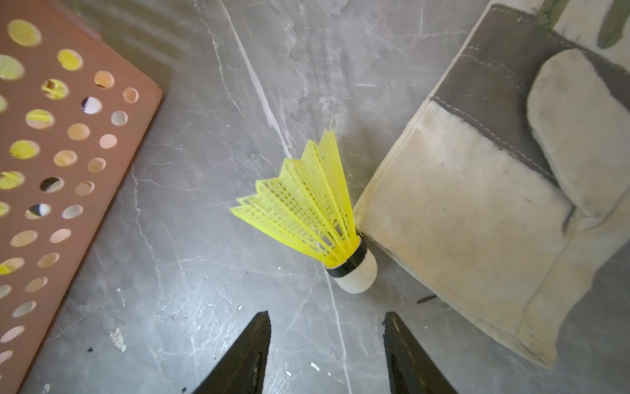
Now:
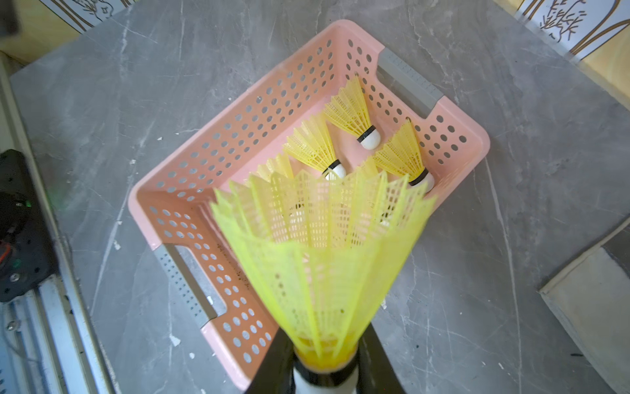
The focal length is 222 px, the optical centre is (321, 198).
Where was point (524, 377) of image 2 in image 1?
[353, 368]
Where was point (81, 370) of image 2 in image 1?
out of view
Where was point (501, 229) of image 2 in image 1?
[278, 139]
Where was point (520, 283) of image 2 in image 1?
hidden
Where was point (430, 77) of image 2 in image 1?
out of view
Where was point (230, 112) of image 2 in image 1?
out of view
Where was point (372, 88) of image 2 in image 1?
out of view
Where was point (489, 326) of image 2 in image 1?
[287, 310]
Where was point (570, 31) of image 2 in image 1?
out of view
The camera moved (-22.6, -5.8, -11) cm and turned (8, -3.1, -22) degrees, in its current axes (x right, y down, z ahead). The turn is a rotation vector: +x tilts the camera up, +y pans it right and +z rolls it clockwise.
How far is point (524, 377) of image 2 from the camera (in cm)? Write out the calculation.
Match in image 1: (353, 368)
Lens distortion: small, but non-square pixels can throw off triangulation
Estimated depth ≈ 23.0 cm
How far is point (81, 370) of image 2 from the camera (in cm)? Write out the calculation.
Match in image 1: out of view, so can't triangulate
Estimated depth ≈ 26.0 cm
